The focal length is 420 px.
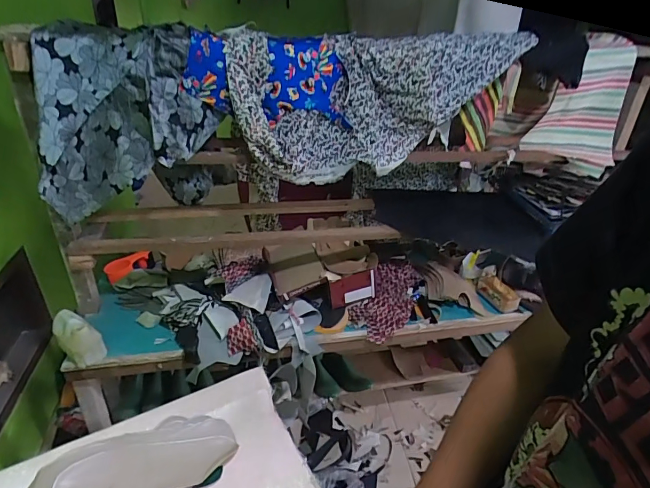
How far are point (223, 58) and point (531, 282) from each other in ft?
3.556

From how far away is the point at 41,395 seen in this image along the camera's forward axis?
140.8 centimetres

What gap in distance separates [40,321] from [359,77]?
53.03 inches

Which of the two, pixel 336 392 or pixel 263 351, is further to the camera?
pixel 336 392

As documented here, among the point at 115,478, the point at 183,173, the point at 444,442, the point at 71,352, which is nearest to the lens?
the point at 444,442

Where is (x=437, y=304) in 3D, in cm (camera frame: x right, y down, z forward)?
(31.9, 17.1, 119.2)

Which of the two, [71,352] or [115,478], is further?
[71,352]

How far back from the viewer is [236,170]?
3.687ft

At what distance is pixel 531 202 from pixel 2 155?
1.530 metres

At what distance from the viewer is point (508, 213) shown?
1.204 m

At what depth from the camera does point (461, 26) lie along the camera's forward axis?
5.439 ft

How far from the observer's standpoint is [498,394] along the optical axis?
43.6 centimetres

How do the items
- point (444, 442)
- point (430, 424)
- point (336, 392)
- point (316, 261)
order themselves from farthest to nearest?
point (430, 424), point (336, 392), point (316, 261), point (444, 442)

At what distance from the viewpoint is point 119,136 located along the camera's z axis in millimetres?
847

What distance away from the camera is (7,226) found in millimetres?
1290

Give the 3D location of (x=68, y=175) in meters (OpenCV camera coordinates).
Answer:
(-0.532, -0.141, 0.868)

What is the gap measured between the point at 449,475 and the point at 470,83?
796 millimetres

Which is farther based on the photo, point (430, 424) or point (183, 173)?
point (430, 424)

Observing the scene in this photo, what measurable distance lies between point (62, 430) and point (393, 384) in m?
1.158

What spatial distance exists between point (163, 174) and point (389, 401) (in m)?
1.159

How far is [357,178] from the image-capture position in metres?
1.281

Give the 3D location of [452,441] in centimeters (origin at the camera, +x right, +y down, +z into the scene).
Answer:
(13.7, 21.2, 45.0)

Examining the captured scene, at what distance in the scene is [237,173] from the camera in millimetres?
1138
